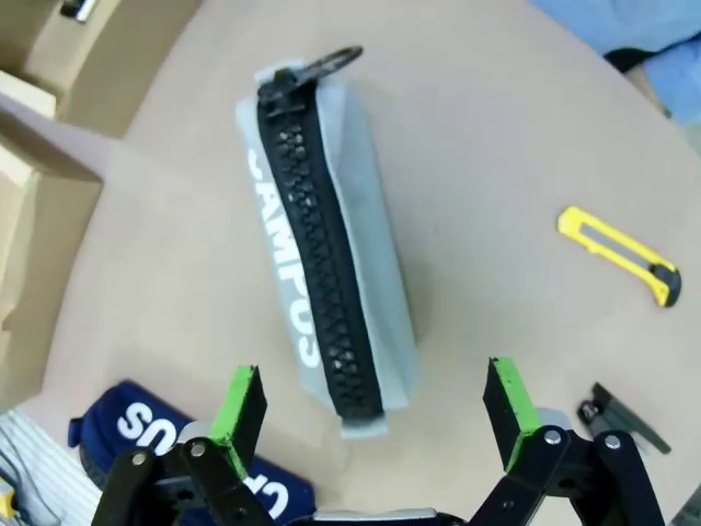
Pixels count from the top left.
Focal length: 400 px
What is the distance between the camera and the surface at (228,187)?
Approximately 284 mm.
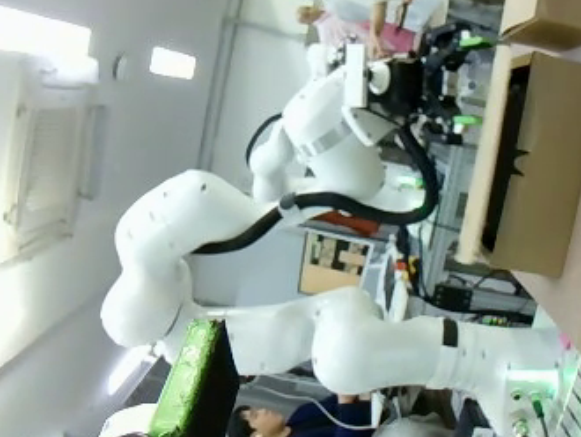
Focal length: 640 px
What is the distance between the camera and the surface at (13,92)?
Approximately 2578 mm.
